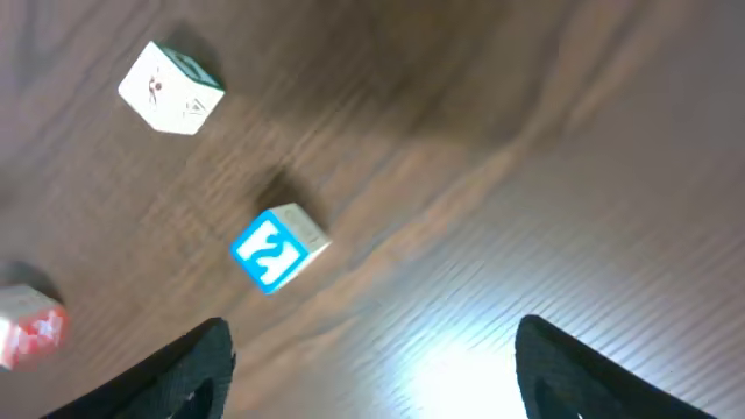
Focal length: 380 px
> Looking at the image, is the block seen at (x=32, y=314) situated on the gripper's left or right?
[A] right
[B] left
B
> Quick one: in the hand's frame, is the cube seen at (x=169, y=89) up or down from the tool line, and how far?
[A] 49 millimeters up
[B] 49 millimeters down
A
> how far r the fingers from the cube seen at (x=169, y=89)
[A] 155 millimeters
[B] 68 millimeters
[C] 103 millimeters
A
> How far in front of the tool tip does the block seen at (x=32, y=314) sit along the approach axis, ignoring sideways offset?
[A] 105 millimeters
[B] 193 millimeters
A
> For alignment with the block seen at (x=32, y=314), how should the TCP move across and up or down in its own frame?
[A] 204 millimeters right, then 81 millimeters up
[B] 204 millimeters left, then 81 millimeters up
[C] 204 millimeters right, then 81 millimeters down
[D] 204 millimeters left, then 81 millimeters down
D
